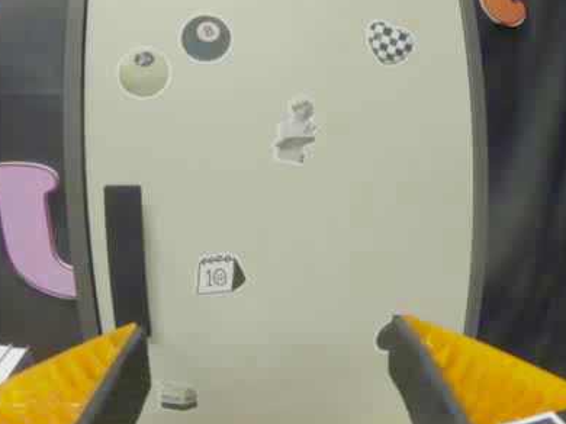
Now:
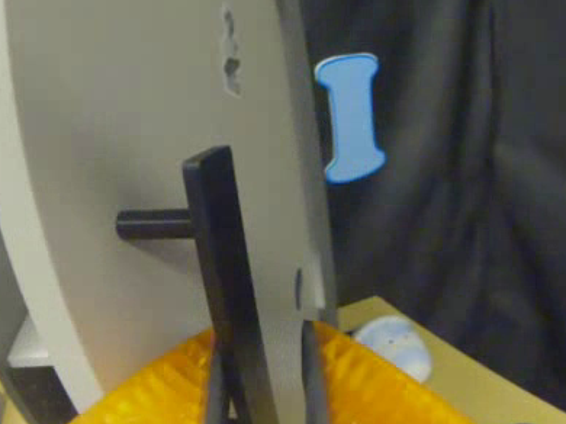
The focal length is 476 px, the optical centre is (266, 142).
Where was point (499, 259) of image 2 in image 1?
out of view
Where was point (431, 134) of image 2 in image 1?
[528, 207]
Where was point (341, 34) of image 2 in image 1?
hidden
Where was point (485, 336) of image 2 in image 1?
hidden
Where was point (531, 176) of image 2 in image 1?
out of view
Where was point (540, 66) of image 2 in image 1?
out of view
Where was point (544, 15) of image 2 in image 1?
out of view
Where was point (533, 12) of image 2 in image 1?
out of view
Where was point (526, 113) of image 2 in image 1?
out of view
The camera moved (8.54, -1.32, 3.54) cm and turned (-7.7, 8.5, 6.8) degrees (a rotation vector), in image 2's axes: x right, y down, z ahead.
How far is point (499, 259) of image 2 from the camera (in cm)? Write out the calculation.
Match in image 1: out of view, so can't triangulate
Depth by eye: about 117.4 cm
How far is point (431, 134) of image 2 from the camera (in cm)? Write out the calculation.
Match in image 1: (528, 207)
Lens distortion: too large to triangulate
Depth by eye: about 109.7 cm
